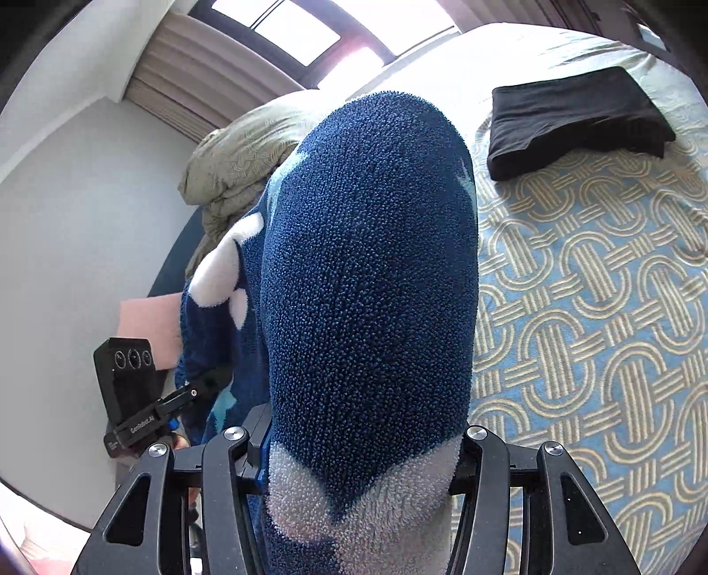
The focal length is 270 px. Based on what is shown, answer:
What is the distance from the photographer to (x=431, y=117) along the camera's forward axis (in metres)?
0.072

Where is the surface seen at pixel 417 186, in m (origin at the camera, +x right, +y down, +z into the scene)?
(0.017, -0.035, 0.070)

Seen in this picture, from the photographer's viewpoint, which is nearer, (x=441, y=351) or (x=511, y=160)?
(x=441, y=351)

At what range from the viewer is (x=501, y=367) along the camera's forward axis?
7.65 inches

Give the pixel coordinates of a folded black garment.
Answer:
[575, 115]

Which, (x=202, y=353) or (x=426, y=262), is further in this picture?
(x=202, y=353)

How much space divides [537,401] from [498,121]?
34.6cm

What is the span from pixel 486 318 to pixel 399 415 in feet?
0.624

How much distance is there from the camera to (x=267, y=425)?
0.087 metres

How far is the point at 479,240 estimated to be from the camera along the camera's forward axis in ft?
0.852

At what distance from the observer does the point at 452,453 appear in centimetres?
6.9

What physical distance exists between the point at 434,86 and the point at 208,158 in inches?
28.47

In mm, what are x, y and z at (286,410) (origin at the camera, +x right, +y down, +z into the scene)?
(-19, 27, 69)

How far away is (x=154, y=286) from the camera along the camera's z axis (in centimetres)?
110.7

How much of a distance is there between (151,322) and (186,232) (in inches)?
26.77

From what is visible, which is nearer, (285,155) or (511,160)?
(511,160)

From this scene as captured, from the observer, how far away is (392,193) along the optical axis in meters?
0.068

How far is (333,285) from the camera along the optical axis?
0.220 ft
